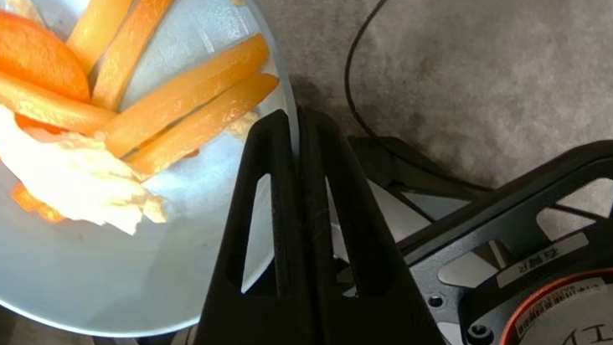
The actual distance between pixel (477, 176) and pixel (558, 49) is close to 200 millimetres.
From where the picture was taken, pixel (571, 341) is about 207 millimetres away.
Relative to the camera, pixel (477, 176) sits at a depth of 800 millimetres.
